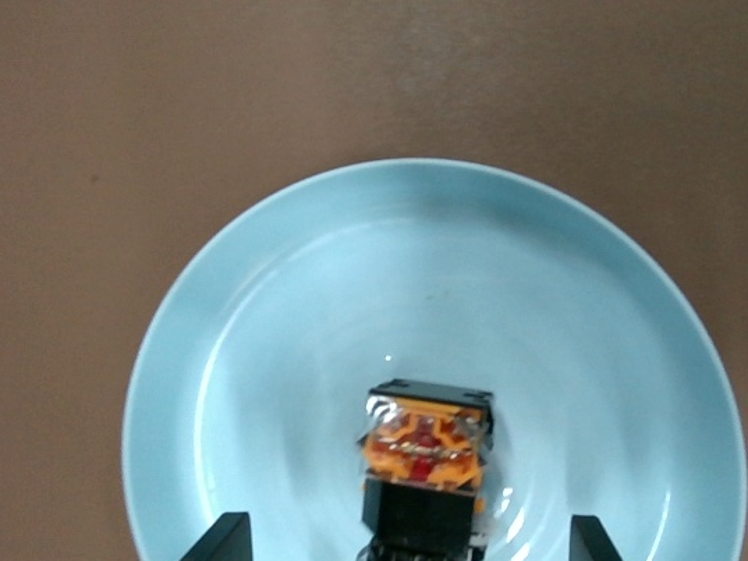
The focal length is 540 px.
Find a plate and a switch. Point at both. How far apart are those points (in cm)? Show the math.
Plate: at (273, 350), depth ~ 17.5 cm
Switch: at (424, 472), depth ~ 14.7 cm
Offset in the image plane ~ 6.0 cm
Depth offset = 17.5 - 14.7 = 2.8 cm
Distance = sqrt(offset in the image plane**2 + depth offset**2) = sqrt(6.0**2 + 2.8**2) = 6.6 cm
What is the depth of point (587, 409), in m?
0.162
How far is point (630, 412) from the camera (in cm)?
15.9
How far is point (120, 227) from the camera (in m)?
0.189
